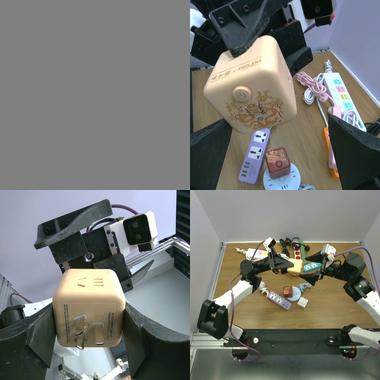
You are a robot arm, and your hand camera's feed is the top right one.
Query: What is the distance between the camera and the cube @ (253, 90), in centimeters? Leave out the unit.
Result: 11.3
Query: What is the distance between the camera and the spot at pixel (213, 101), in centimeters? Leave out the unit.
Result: 11.7
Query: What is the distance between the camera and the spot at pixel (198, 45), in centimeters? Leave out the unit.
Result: 28.6
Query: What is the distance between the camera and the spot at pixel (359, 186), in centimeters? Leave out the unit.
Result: 8.5
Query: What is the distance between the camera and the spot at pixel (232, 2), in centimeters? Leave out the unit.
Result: 17.5
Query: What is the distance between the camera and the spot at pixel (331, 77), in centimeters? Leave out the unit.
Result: 72.7
